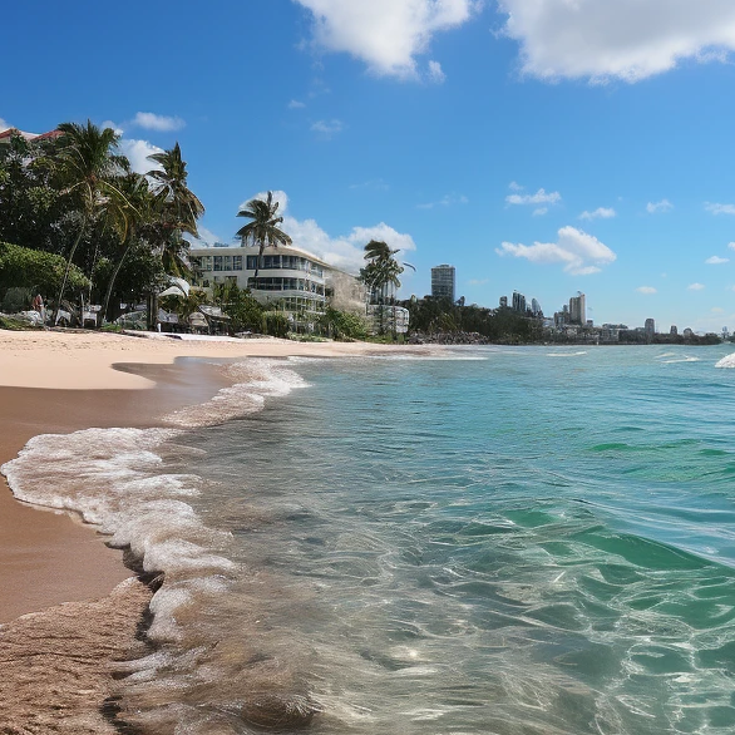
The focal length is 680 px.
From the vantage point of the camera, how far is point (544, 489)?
7022 mm

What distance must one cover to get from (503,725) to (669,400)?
1704 centimetres

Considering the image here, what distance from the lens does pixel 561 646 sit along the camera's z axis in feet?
11.3

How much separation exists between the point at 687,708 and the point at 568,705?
536mm

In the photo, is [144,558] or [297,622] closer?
[297,622]

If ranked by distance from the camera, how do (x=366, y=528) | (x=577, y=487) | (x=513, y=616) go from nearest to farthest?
(x=513, y=616), (x=366, y=528), (x=577, y=487)

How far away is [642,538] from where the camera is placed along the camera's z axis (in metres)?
5.20

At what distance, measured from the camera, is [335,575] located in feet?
14.3

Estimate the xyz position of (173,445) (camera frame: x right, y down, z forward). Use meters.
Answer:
(-2.46, 1.04, 8.67)

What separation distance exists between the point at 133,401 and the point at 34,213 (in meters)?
37.4

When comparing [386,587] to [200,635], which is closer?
[200,635]

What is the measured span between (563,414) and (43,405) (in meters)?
10.2

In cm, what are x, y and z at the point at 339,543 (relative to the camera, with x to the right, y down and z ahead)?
(-21, 135, 505)

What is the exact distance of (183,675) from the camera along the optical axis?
115 inches

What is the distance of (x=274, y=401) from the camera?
1534 centimetres

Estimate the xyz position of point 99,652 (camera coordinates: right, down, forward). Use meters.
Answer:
(-1.26, 1.36, 3.11)

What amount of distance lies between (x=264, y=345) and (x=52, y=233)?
15265 mm

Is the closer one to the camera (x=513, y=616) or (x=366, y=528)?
(x=513, y=616)

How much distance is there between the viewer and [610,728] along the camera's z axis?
8.77 feet

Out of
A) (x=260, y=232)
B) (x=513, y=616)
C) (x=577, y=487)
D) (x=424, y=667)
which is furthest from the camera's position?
(x=260, y=232)

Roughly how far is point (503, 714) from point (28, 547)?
3.34m

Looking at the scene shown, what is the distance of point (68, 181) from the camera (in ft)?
137

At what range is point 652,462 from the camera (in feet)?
28.6
